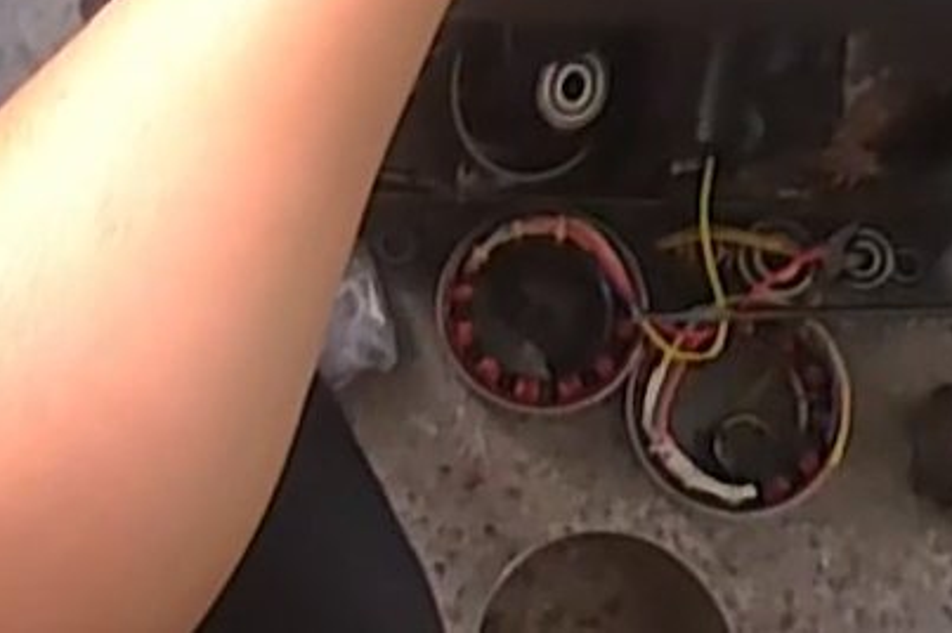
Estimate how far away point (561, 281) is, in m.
0.816
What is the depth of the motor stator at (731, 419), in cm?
83.0
